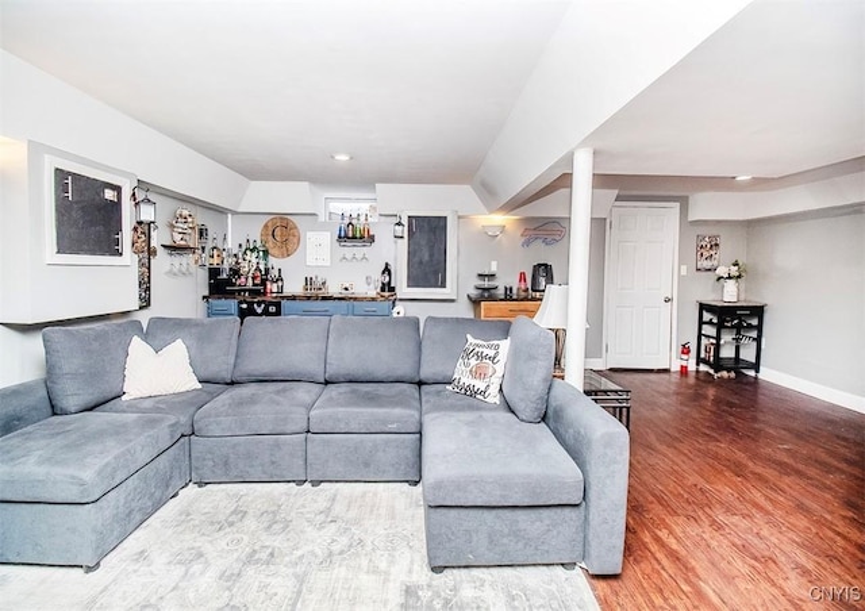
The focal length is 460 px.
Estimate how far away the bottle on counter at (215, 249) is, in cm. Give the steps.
Edges: (214, 236), (218, 266)
Real size ≈ 35.4 cm
Size in the image = √((218 - 214)² + (266 - 236)²) = 30 px
Distance from the camera = focal length · real size / size in the image = 460 · 35.4 / 30 = 542.8 cm
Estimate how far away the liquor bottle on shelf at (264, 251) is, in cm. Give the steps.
Edges: (262, 239), (266, 268)
Real size ≈ 38.1 cm
Size in the image = √((266 - 262)² + (268 - 239)²) = 29 px
Distance from the camera = focal length · real size / size in the image = 460 · 38.1 / 29 = 604.3 cm
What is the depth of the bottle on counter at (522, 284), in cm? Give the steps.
Edges: (522, 270), (522, 298)
Real size ≈ 35.6 cm
Size in the image = 298 - 270 = 28 px
Distance from the camera = focal length · real size / size in the image = 460 · 35.6 / 28 = 584.9 cm
